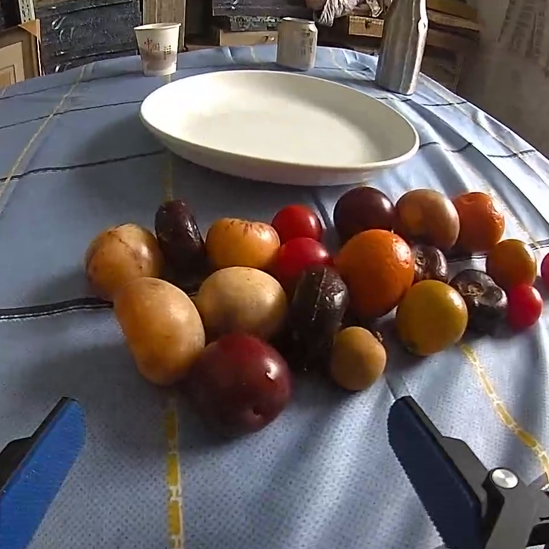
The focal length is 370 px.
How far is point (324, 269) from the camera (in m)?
0.16
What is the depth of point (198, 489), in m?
0.13
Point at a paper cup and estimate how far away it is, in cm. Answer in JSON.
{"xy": [156, 39], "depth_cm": 44.1}
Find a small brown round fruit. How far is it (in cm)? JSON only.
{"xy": [359, 359], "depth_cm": 14.7}
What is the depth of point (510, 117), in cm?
115.8
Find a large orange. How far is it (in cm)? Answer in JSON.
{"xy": [376, 262], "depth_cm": 16.3}
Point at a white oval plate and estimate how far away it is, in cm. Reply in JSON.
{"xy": [273, 126], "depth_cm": 33.1}
